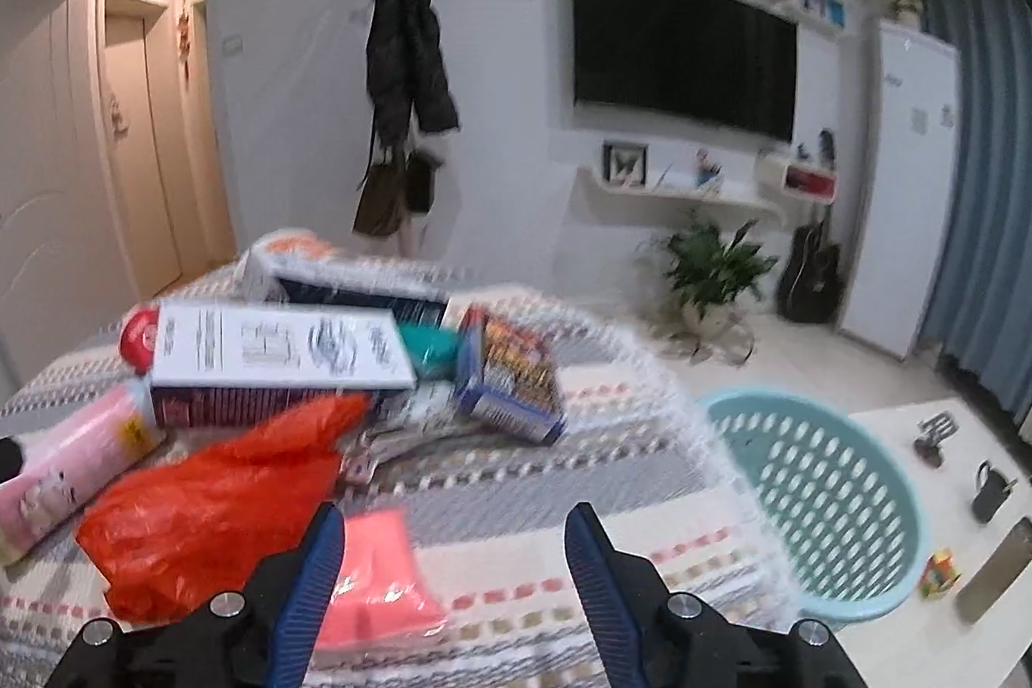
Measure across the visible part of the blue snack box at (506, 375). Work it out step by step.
Physical size ≈ 6.2 cm
Edge pixels: (458, 356), (562, 399)
Apparent size = √((562 - 458)² + (399 - 356)²) = 113 px
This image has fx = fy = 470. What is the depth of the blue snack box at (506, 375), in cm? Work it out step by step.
Distance = focal length × physical size / apparent size = 470 × 6.2 / 113 = 25.8 cm
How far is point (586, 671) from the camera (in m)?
0.15
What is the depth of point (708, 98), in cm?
136.2
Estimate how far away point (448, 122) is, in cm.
118.3
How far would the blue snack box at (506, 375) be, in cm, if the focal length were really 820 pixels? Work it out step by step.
Distance = focal length × physical size / apparent size = 820 × 6.2 / 113 = 45.0 cm
